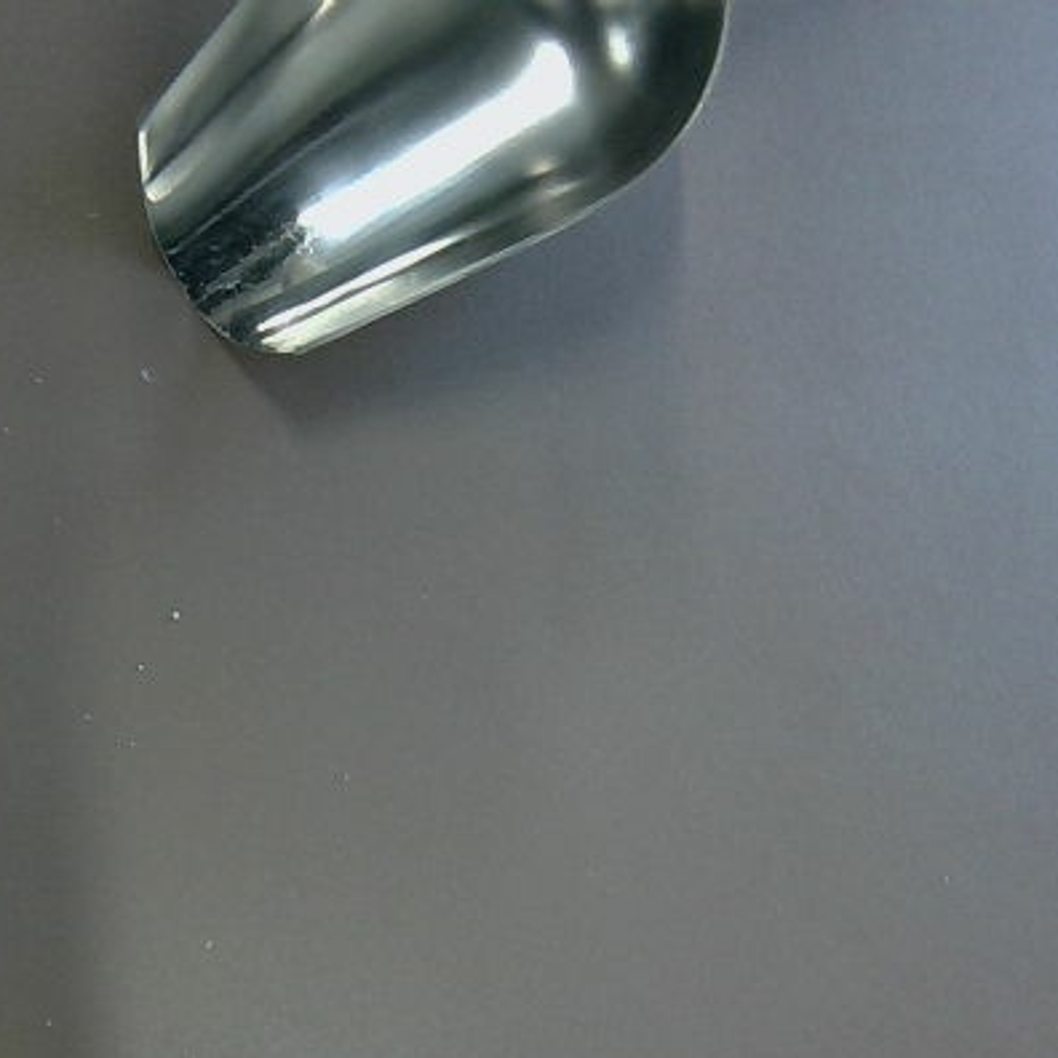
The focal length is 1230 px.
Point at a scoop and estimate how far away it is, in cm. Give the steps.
Position in the image: (404, 148)
Endpoints: (140, 177), (637, 177)
Span in the image = 637 - 140 = 497 px
True span: about 12.0 cm
Depth = focal length * true span / span in the image = 1230 * 12.0 / 497 = 29.7 cm
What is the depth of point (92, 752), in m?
0.321
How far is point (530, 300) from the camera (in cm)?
32.3
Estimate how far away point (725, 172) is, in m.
0.324
